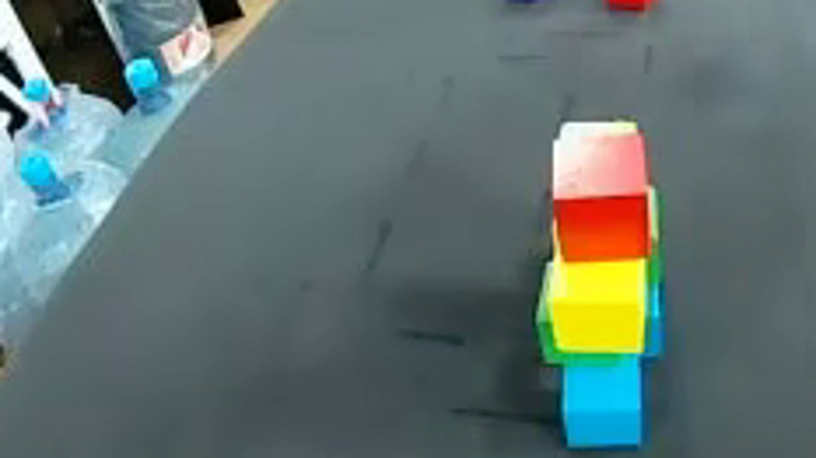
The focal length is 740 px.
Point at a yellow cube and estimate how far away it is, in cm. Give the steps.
Position in the image: (597, 298)
Opposite edges: (551, 307), (646, 307)
Apparent size = 646 - 551 = 95 px
Actual size ≈ 3.1 cm
Depth = focal length × actual size / apparent size = 740 × 3.1 / 95 = 24.1 cm
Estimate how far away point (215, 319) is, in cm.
37.3
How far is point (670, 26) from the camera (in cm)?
50.5
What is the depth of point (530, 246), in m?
0.378
